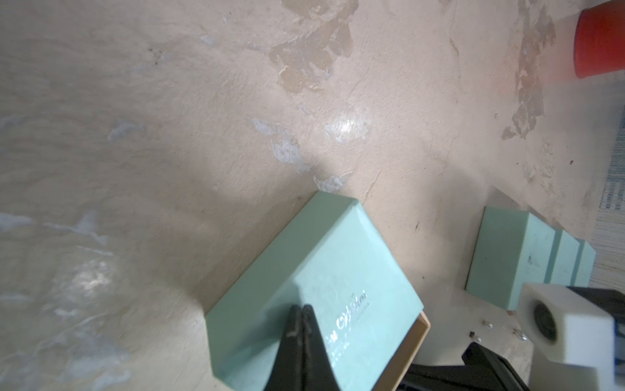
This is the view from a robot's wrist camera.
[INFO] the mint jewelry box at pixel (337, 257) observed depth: 0.097 m
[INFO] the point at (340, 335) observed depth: 0.099 m
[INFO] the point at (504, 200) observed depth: 0.257 m
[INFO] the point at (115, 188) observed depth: 0.087 m
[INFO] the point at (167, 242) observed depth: 0.096 m
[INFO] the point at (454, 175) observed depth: 0.201 m
